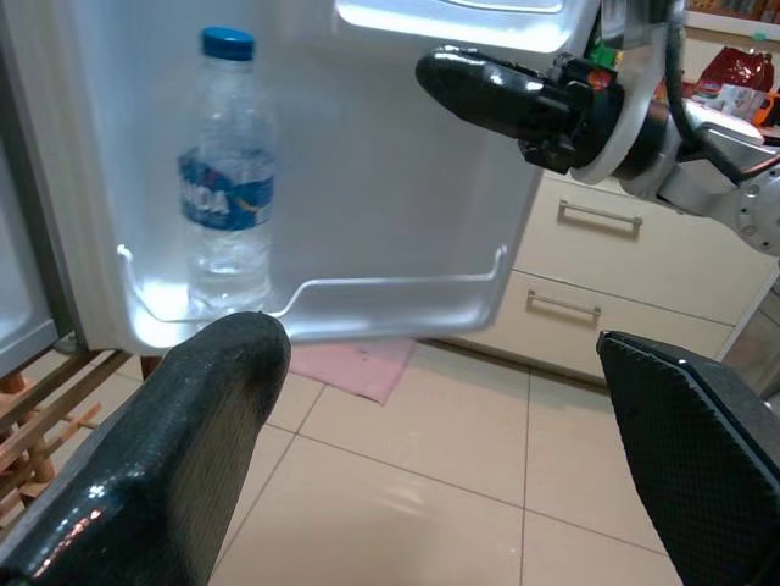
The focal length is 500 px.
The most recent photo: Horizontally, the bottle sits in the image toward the left.
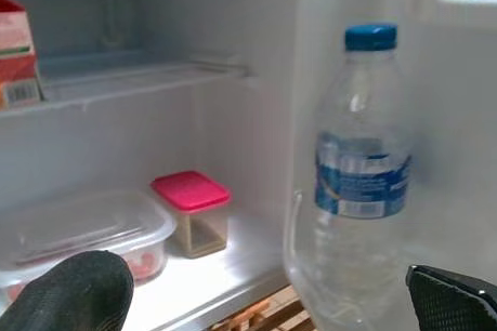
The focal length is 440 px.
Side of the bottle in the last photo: right.
